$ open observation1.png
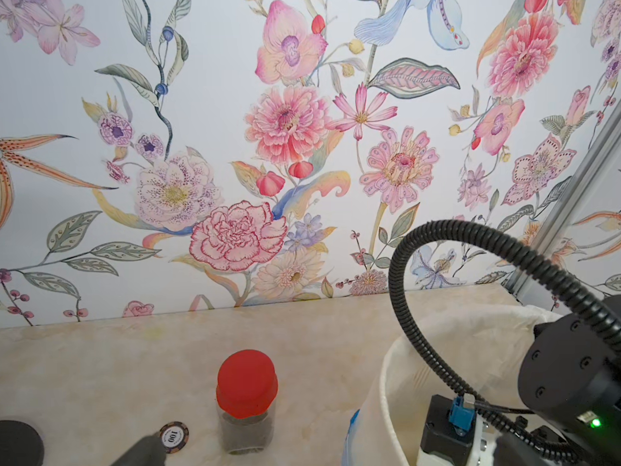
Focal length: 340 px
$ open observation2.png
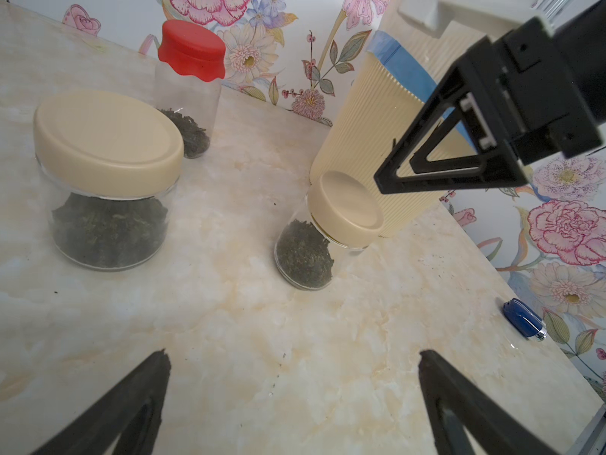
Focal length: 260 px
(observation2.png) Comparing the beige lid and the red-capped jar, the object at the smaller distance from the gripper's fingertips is the beige lid.
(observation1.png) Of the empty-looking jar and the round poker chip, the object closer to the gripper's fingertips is the empty-looking jar.
